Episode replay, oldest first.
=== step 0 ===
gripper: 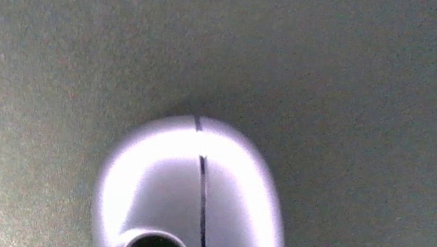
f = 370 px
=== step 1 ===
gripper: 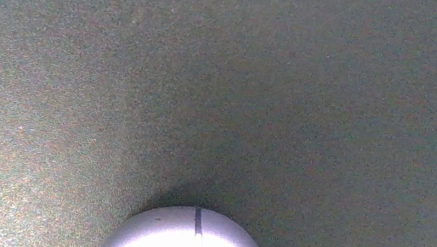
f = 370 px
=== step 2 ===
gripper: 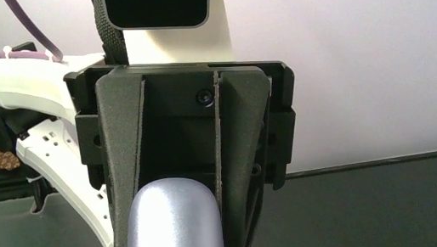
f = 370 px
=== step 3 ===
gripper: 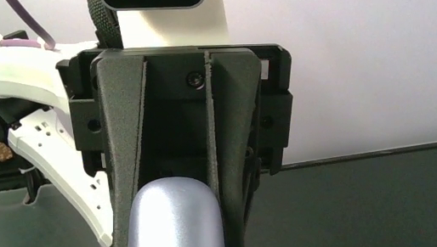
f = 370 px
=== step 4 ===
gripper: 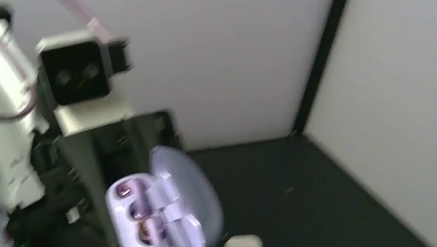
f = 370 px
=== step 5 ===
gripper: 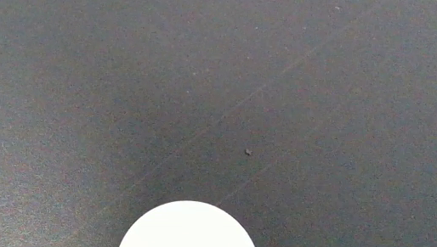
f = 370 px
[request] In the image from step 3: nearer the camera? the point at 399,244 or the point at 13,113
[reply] point at 13,113
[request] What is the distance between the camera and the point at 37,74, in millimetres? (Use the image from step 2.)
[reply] 360
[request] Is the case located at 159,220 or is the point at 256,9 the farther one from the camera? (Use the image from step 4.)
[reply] point at 256,9
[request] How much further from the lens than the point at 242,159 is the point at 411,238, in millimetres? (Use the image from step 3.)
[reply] 463
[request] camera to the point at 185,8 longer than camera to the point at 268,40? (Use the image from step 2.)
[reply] no
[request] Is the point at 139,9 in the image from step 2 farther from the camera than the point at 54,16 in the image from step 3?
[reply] no
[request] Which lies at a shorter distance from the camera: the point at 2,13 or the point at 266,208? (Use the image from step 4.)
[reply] point at 2,13
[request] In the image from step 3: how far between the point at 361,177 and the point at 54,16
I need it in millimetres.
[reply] 617
